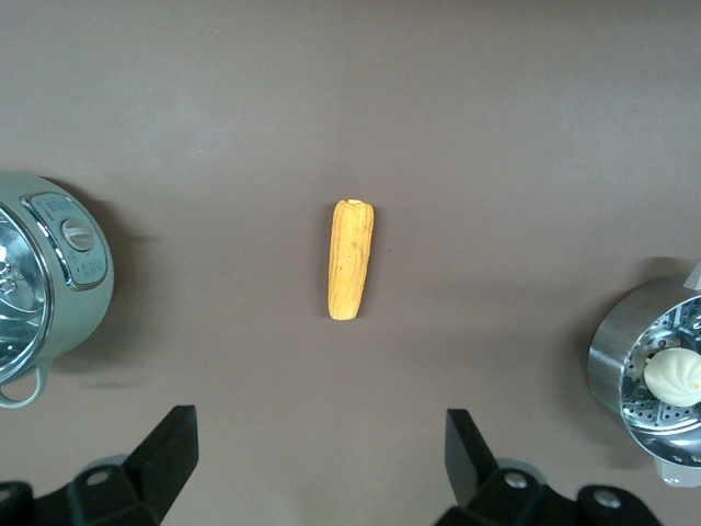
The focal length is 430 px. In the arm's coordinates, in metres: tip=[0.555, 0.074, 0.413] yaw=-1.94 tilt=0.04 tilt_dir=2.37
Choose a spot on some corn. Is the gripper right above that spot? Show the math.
Corn: pixel (351, 260)
Where the gripper would land: (346, 266)
Error right in the image ≈ 0.006 m
Error up in the image ≈ 0.008 m
Image right, in the arm's axes = (cos(yaw), sin(yaw)) = (cos(-1.94), sin(-1.94)) = (-0.361, -0.933)
Image up, in the arm's axes = (-sin(yaw), cos(yaw)) = (0.933, -0.361)
Move = error right × image right + error up × image up = 0.006 × (-0.361, -0.933) + 0.008 × (0.933, -0.361) = (0.005, -0.008) m
New position = tip + move = (0.555, 0.074) + (0.005, -0.008) = (0.560, 0.066) m
Length of the move = √(0.005² + (-0.008)²) = 0.009 m
Lined up (within 0.02 m)? 0.009 < 0.02, so yes
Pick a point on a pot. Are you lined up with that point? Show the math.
Pot: pixel (44, 289)
Where the gripper would land: (346, 266)
Error right in the image ≈ -0.325 m
Error up in the image ≈ -0.009 m
Image right, in the arm's axes = (cos(yaw), sin(yaw)) = (cos(-1.94), sin(-1.94)) = (-0.361, -0.933)
Image up, in the arm's axes = (-sin(yaw), cos(yaw)) = (0.933, -0.361)
Move = error right × image right + error up × image up = -0.325 × (-0.361, -0.933) + (-0.009) × (0.933, -0.361) = (0.109, 0.306) m
New position = tip + move = (0.555, 0.074) + (0.109, 0.306) = (0.664, 0.380) m
Length of the move = √(0.109² + 0.306²) = 0.325 m
Lined up (within 0.02 m)? 0.325 ≥ 0.02, so no
